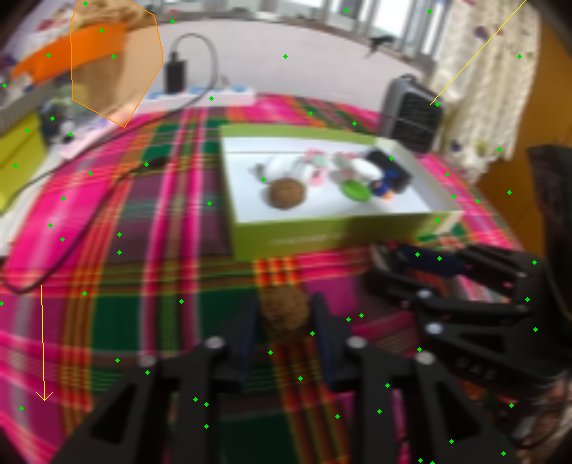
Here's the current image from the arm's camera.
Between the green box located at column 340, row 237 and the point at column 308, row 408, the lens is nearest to the point at column 308, row 408.
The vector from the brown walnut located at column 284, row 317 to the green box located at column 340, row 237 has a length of 7.6 cm.
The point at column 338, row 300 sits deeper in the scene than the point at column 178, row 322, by 2.9 cm.
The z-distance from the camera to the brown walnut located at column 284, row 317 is 10.1 cm.
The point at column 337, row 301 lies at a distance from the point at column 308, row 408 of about 7.0 cm.
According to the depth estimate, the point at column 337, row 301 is 13.9 cm from the camera.
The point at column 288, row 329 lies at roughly 9.9 cm from the camera.
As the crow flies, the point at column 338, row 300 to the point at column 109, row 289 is 15.3 cm.
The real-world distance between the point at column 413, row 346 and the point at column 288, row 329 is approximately 9.4 cm.
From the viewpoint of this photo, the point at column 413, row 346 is 12.3 cm away.
